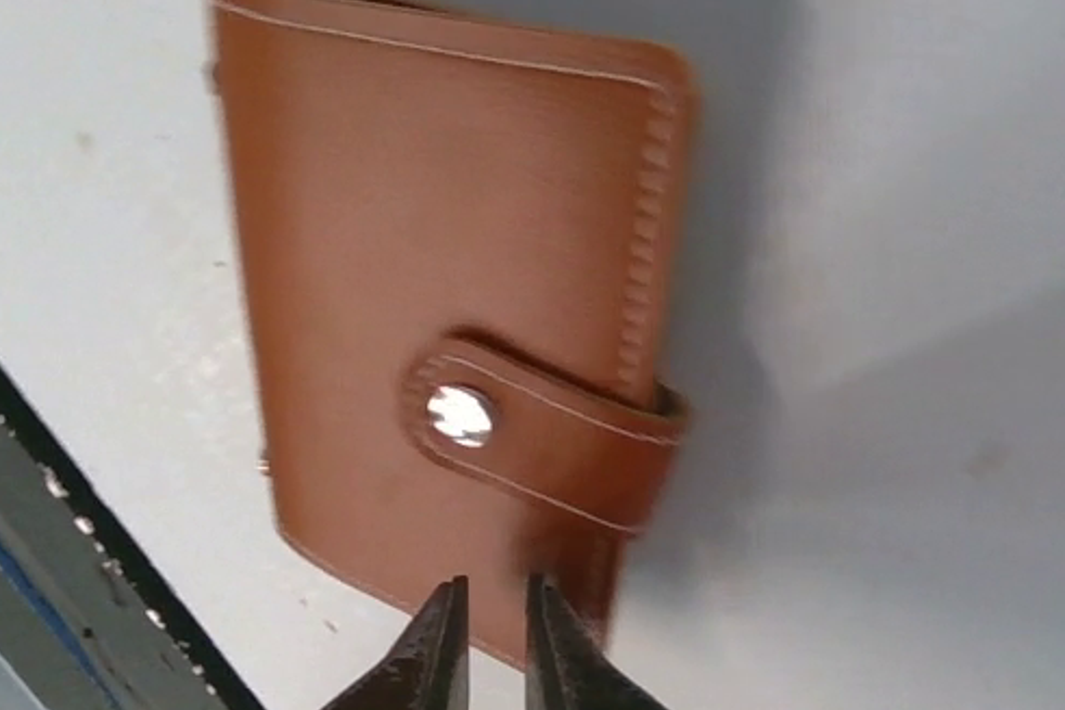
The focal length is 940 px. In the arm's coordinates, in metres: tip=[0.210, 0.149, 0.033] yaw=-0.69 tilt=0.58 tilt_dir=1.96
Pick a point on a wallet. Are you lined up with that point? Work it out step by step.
Wallet: pixel (460, 146)
Where the gripper would land: (515, 577)
Error right in the picture: about -0.009 m
Error up in the picture: about 0.068 m
Picture right, in the arm's axes = (cos(yaw), sin(yaw)) = (cos(-0.69), sin(-0.69)) = (0.771, -0.637)
Picture up, in the arm's axes = (-sin(yaw), cos(yaw)) = (0.637, 0.771)
Move = error right * picture right + error up * picture up = -0.009 * (0.771, -0.637) + 0.068 * (0.637, 0.771) = (0.036, 0.058) m
Goal = tip + move = (0.210, 0.149) + (0.036, 0.058) = (0.246, 0.207) m
Length of the move = sqrt(0.036^2 + 0.058^2) = 0.068 m
Lined up (within 0.02 m)? 0.068 >= 0.02, so no
